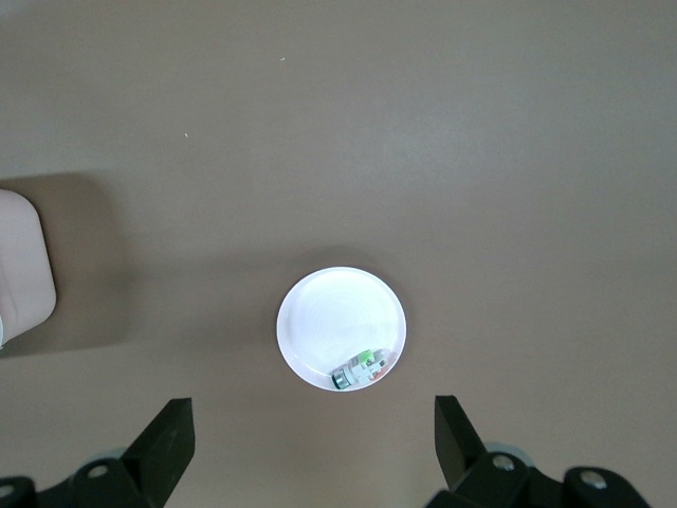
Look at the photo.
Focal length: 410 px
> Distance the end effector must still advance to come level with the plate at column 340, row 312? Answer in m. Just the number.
0.426
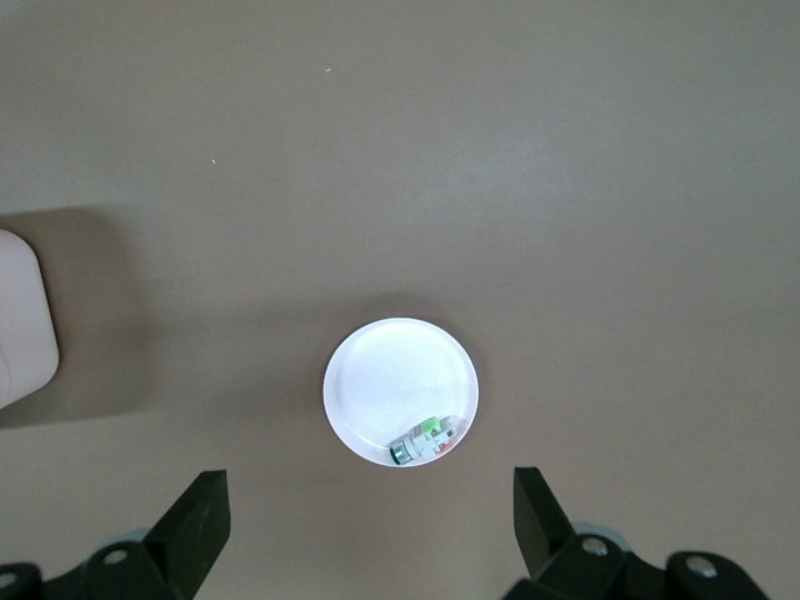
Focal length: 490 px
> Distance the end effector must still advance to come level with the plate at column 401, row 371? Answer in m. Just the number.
0.417
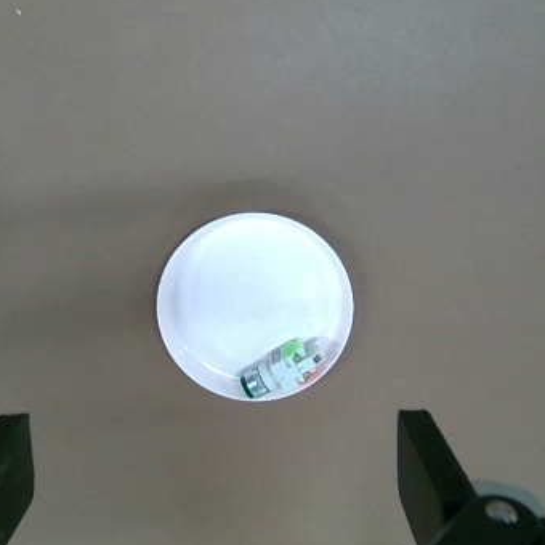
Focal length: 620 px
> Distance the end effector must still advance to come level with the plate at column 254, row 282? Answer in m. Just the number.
0.425
